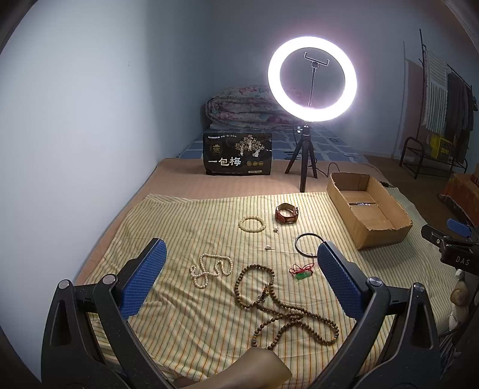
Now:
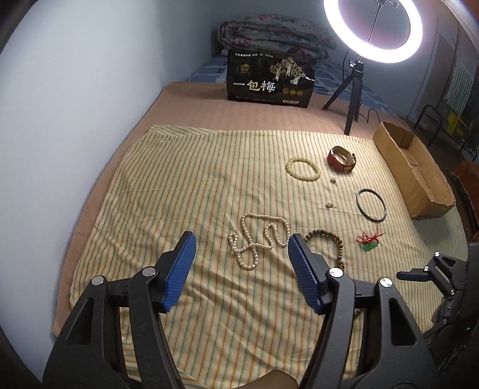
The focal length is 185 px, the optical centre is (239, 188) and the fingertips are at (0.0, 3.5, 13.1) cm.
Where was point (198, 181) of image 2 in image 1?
[175, 233]
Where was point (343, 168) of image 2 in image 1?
[285, 219]
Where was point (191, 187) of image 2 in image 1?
[170, 237]
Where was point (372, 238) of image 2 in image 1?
[304, 269]
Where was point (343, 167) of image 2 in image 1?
[285, 219]
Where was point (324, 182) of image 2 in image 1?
[267, 232]
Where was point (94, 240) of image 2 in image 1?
[102, 265]
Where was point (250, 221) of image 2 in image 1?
[205, 259]
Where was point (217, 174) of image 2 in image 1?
[188, 230]
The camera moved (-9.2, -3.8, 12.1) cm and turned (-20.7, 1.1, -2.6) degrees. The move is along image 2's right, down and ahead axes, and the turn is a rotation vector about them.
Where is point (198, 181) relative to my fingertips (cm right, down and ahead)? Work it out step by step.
Same point in image 1: (175, 233)
Lens distortion: too large to triangulate
Depth ≈ 28.6 cm
Right of the camera ≈ -6.5 cm
Down from the camera ≈ -1.2 cm
Offset = (right, down, depth) - fingertips = (-6.5, -1.2, 28.6) - (0.0, 3.5, 13.1) = (-6.5, -4.7, 15.5) cm
Between the fingers? no
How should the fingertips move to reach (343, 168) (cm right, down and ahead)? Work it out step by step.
Same point in image 1: (285, 219)
Lens distortion: too large to triangulate
Depth ≈ 30.5 cm
Right of the camera ≈ 19.3 cm
Down from the camera ≈ -3.9 cm
Offset = (right, down, depth) - fingertips = (19.3, -3.9, 30.5) - (0.0, 3.5, 13.1) = (19.3, -7.4, 17.4) cm
Between the fingers? no
